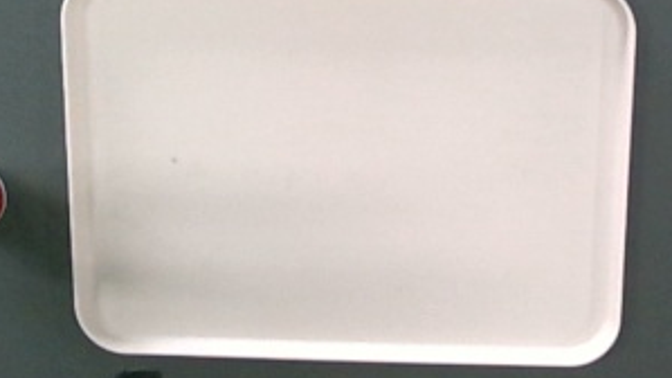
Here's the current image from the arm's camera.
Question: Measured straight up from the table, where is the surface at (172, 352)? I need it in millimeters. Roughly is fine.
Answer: 0mm

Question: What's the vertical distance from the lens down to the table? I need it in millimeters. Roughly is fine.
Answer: 587mm

